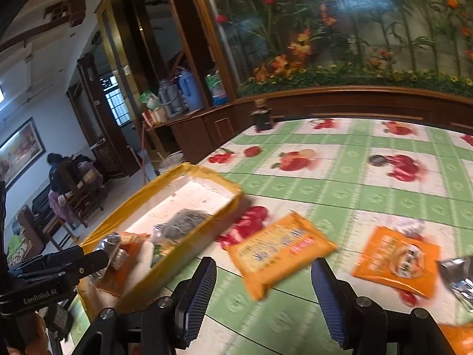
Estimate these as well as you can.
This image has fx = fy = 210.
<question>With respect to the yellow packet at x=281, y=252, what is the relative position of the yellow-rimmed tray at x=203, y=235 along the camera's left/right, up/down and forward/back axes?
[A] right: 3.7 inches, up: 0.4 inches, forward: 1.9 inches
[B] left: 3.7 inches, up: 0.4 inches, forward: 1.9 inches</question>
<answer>[B]</answer>
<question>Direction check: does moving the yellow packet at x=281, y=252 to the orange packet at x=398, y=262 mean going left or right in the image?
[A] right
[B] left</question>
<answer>[A]</answer>
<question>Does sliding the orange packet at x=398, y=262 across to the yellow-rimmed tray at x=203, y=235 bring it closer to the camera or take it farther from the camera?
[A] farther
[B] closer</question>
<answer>[A]</answer>
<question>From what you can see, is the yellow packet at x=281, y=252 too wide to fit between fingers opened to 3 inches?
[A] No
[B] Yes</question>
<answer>[B]</answer>
